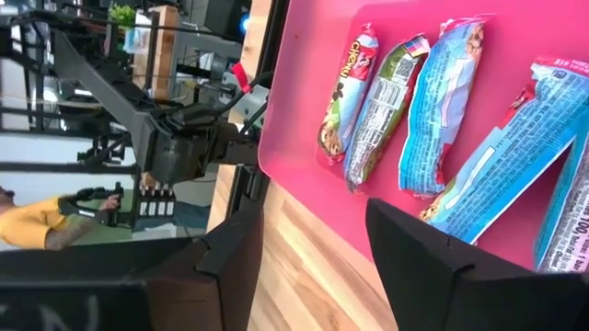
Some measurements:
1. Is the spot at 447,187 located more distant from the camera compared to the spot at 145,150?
No.
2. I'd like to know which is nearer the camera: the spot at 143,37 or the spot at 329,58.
The spot at 329,58.
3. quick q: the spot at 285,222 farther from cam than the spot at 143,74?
No.
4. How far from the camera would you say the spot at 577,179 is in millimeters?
Roughly 125 millimetres.
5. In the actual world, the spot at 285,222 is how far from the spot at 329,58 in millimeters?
Roughly 202 millimetres.
